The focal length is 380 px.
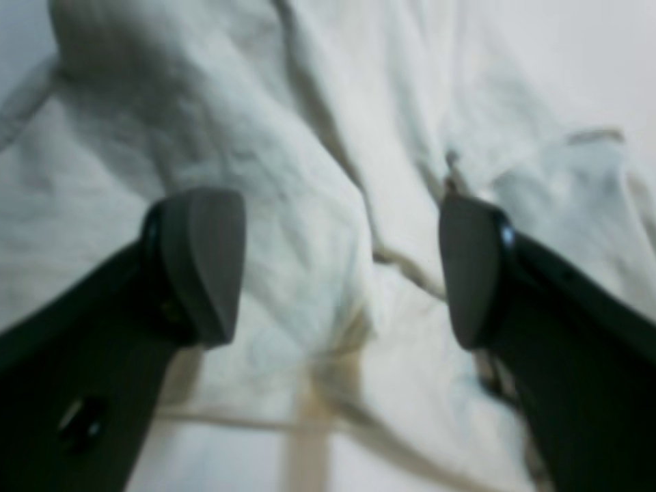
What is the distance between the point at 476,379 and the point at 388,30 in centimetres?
19.5

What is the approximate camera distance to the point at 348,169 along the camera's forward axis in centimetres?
17.8

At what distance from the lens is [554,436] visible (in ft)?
0.218

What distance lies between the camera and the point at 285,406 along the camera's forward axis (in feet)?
0.544

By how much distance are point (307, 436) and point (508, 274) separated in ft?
0.450

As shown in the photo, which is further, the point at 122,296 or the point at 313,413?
the point at 313,413

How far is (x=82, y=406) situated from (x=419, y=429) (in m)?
0.167

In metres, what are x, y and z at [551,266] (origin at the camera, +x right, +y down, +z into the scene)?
(0.042, 0.004, 0.069)

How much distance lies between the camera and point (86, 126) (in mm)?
148

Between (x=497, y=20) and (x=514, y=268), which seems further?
(x=497, y=20)

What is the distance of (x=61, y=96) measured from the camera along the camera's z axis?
14.7 cm

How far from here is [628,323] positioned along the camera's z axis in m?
0.055

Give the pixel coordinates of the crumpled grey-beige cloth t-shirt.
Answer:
(285,171)

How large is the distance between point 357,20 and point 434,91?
55 millimetres

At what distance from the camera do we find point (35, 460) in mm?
54

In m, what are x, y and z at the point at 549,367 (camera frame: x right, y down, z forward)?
(0.040, 0.022, 0.066)

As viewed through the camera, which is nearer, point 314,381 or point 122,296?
point 122,296

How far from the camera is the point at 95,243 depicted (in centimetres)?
14.2
